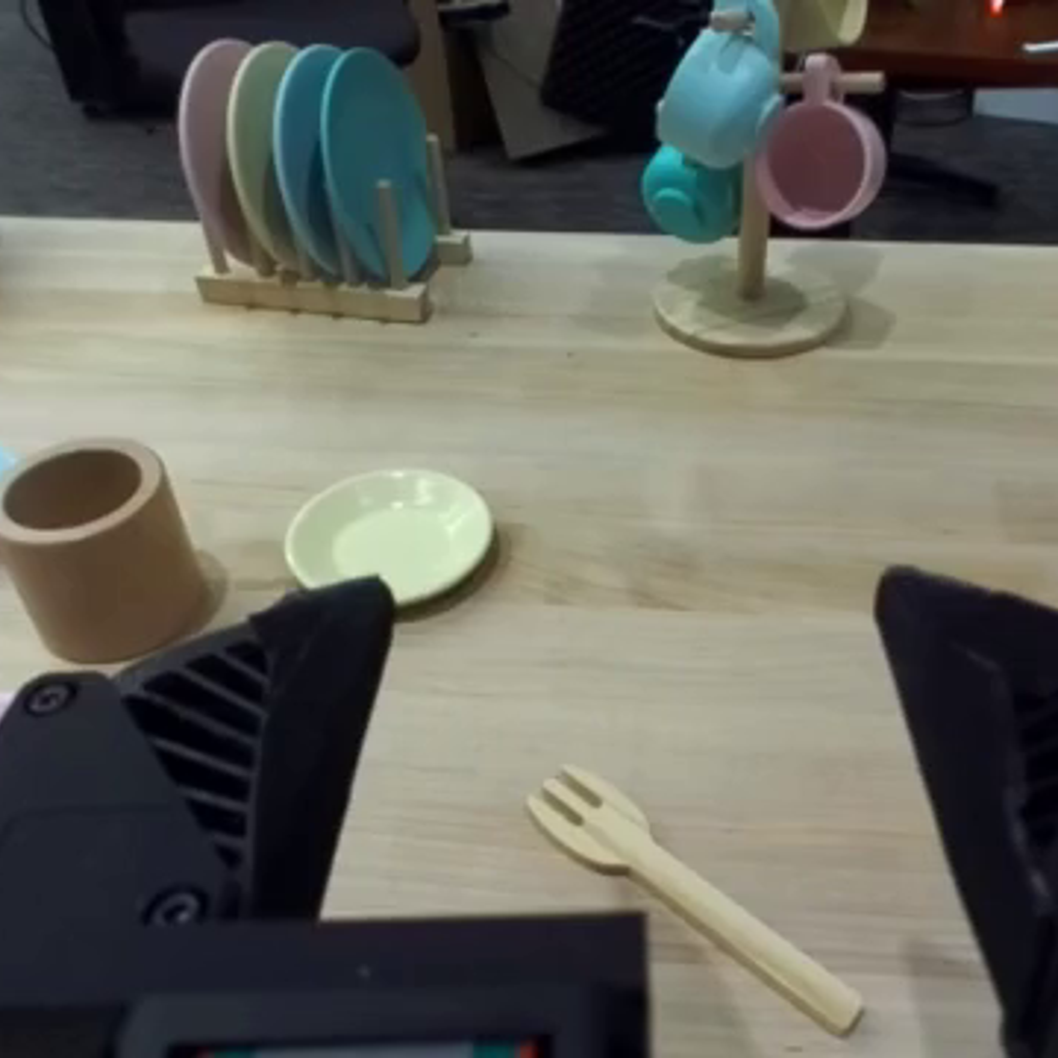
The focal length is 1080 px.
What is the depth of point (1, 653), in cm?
38.3
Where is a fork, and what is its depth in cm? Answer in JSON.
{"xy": [689, 889], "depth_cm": 30.5}
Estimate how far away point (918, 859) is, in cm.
32.0
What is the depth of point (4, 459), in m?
0.453
